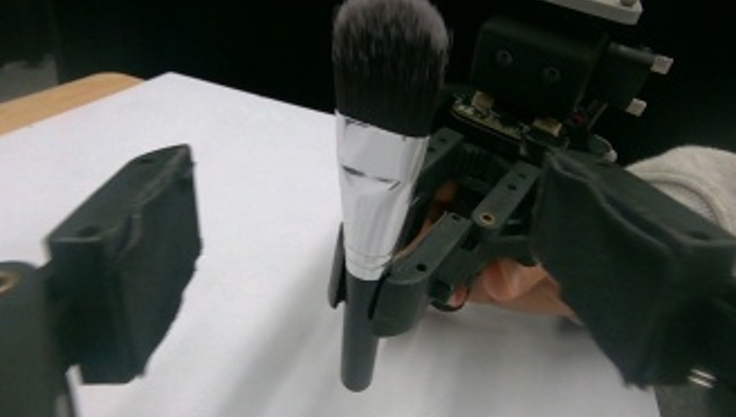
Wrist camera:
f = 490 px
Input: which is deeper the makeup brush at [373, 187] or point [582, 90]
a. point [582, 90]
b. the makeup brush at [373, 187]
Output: a
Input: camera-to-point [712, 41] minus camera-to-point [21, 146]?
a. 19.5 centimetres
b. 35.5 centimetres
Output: b
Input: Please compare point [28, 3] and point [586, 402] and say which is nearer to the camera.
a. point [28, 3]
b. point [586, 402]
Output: b
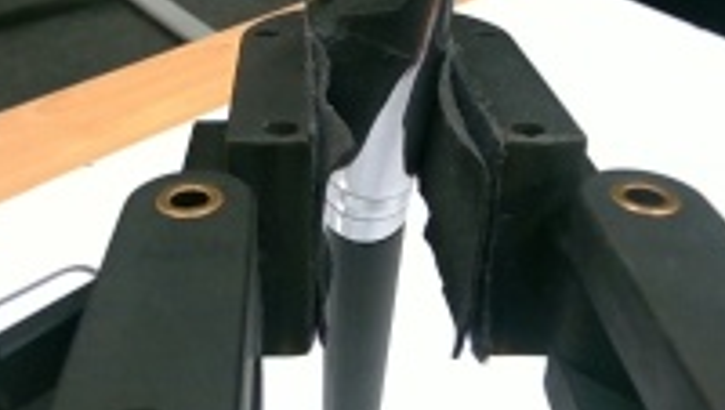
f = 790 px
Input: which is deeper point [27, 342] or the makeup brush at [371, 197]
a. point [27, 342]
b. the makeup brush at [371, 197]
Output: b
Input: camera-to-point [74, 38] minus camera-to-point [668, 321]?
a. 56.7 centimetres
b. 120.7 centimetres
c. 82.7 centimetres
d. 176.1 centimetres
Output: d
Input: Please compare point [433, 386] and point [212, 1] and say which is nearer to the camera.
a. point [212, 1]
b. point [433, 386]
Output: b
